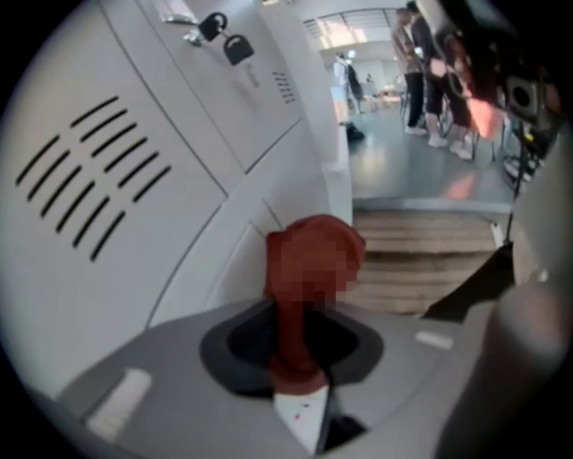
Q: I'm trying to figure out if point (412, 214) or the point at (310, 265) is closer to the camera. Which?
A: point at (310, 265)
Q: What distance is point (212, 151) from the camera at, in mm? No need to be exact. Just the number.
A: 85
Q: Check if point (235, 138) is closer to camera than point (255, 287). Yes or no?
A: yes
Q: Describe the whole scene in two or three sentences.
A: A wide-angle view shows pale metal cabinet doors with slotted vents on the left, with keys hanging from a lock near the top. A reddish-brown object, partly pixelated, is in front of the camera near the black gripper parts. In the background, people are standing in a bright room with a shiny floor.
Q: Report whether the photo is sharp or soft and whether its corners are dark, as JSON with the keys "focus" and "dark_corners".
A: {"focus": "soft", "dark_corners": true}
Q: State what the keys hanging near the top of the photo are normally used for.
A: Opening and closing locks
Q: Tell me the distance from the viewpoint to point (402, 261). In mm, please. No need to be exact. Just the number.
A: 710
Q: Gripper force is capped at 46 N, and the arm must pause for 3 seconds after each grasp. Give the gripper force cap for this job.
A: 46 N
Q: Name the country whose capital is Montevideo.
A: Uruguay
